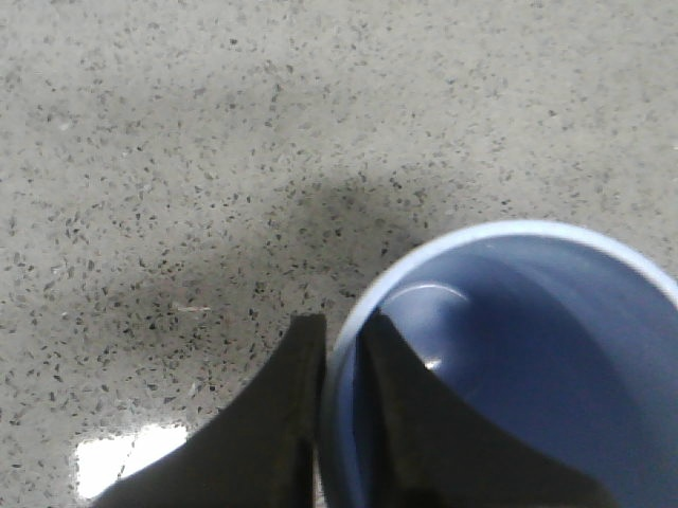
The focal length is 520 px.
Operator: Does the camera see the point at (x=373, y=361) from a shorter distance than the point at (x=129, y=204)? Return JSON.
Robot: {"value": true}
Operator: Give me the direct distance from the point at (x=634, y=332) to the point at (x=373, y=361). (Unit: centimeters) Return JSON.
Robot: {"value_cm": 7.3}
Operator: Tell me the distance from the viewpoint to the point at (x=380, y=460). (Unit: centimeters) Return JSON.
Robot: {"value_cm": 8.1}
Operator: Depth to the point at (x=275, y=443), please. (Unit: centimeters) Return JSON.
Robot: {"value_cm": 7.0}
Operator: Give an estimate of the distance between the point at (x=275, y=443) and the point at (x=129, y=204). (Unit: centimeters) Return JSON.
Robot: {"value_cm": 14.9}
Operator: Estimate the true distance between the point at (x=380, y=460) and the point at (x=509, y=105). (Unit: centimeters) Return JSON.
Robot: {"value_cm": 18.7}
